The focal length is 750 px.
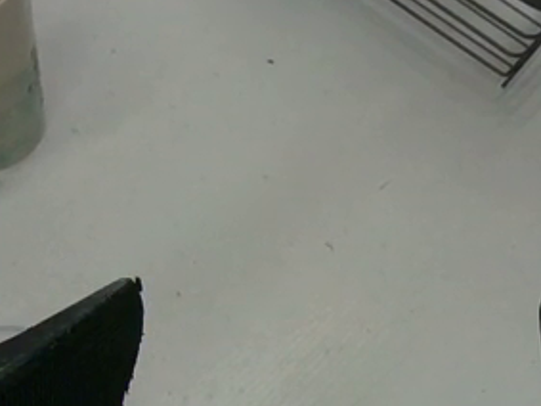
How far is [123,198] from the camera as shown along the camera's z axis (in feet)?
1.632

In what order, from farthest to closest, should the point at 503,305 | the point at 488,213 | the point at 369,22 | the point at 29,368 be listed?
1. the point at 369,22
2. the point at 488,213
3. the point at 503,305
4. the point at 29,368

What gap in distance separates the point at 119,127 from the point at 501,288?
0.281 metres

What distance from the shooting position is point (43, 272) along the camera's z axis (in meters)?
0.467

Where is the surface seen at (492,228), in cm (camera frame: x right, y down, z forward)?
(15.6, 1.8, 51.1)

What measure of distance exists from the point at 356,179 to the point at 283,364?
5.67 inches

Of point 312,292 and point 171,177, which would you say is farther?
point 171,177

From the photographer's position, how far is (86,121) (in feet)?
1.721

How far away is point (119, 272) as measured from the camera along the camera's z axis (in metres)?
0.471

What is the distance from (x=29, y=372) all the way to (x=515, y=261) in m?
0.441

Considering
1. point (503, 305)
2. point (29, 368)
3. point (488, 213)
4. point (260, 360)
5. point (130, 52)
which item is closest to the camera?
point (29, 368)

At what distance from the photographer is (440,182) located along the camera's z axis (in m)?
0.527

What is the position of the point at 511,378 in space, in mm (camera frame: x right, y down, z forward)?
(152, 111, 456)

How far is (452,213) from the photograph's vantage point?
0.514 m

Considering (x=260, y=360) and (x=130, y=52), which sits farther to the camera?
(x=130, y=52)

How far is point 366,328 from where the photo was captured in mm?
465

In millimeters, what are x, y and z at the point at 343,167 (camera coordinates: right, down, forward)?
(52, -25, 525)

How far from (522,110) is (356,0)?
16.3cm

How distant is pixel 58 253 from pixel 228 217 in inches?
4.14

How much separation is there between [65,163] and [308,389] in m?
0.215

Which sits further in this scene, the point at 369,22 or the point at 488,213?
the point at 369,22

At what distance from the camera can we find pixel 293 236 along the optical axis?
494 mm

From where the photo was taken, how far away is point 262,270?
1.574ft
